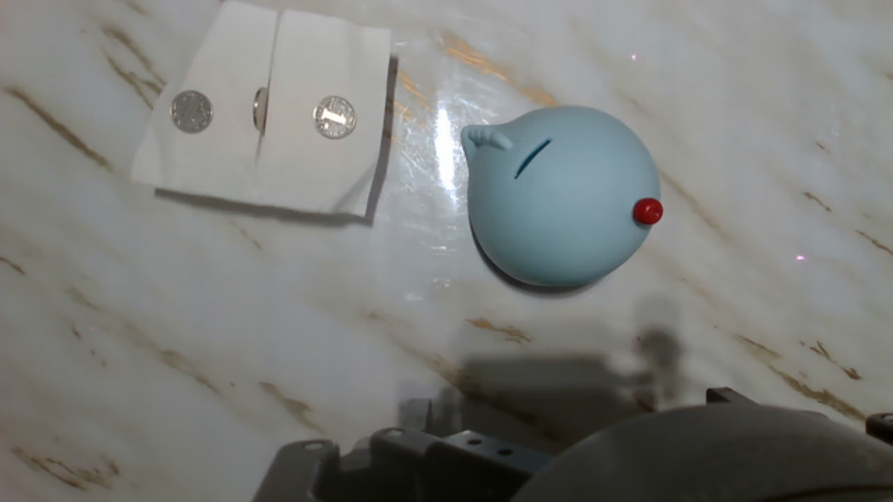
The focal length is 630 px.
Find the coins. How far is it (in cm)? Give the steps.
Position in the image: (335, 117)
Endpoints: (313, 117), (356, 117)
Size in the image = 356 - 313 = 43 px
Real size: about 2.5 cm
Distance = focal length * real size / size in the image = 630 * 2.5 / 43 = 36.6 cm
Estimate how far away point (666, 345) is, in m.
0.428
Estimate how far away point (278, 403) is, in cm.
43.0
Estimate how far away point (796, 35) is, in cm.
42.1
